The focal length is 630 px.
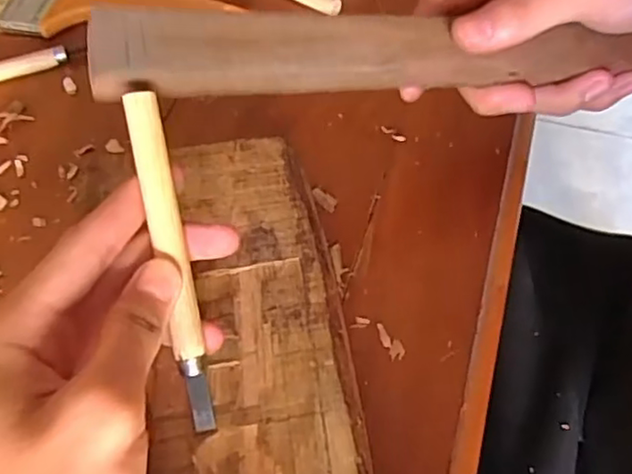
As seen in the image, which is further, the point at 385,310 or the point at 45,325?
the point at 385,310

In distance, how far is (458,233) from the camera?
1.076ft

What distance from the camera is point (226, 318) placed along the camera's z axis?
0.890 ft

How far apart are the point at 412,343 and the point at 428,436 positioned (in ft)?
0.139

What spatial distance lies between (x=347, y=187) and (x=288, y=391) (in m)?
0.131

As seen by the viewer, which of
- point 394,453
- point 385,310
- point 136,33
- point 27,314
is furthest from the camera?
point 385,310

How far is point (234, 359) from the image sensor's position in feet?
0.862

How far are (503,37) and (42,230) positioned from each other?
25.0cm

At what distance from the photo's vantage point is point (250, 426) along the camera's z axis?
248mm

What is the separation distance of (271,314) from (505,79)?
0.145m

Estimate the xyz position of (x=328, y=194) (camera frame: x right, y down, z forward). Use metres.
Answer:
(0.007, -0.023, 0.345)

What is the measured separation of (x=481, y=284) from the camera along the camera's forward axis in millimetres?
316

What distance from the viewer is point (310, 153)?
1.165ft

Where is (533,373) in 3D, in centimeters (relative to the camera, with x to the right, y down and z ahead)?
(13.0, 8.2, 37.4)

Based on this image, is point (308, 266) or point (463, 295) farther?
point (463, 295)

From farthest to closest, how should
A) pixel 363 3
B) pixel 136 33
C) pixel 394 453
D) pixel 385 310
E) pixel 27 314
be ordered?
1. pixel 363 3
2. pixel 385 310
3. pixel 394 453
4. pixel 136 33
5. pixel 27 314

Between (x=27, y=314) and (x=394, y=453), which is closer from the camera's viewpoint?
(x=27, y=314)

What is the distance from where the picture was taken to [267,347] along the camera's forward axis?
0.264 m

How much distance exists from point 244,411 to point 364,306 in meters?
0.086

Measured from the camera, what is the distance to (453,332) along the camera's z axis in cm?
30.5

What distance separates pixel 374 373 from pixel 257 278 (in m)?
0.070

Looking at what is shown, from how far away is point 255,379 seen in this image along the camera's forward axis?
0.848 feet

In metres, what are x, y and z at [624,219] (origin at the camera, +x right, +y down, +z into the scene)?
(0.566, -0.032, 1.122)
